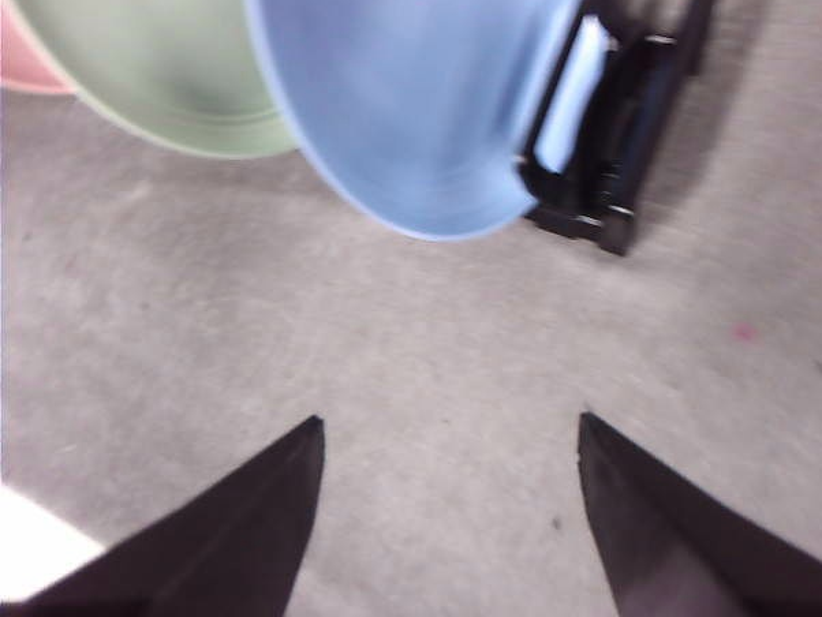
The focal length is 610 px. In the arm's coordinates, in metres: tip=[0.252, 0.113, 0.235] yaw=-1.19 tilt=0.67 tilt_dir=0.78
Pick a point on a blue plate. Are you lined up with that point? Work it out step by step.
Blue plate: at (410, 86)
Spot straight below the gripper: (564, 436)
Offset right in the picture ≈ -0.055 m
Offset up in the picture ≈ 0.153 m
Picture right, in the arm's axes = (cos(yaw), sin(yaw)) = (cos(-1.19), sin(-1.19)) = (0.372, -0.928)
Picture up, in the arm's axes = (-sin(yaw), cos(yaw)) = (0.928, 0.372)
Move = offset right * picture right + offset up * picture up = -0.055 * (0.372, -0.928) + 0.153 * (0.928, 0.372) = (0.122, 0.108) m
Goal = tip + move = (0.252, 0.113) + (0.122, 0.108) = (0.374, 0.221) m
Distance to move = sqrt(0.122^2 + 0.108^2) = 0.163 m
Lined up (within 0.02 m)? 0.163 >= 0.02, so no
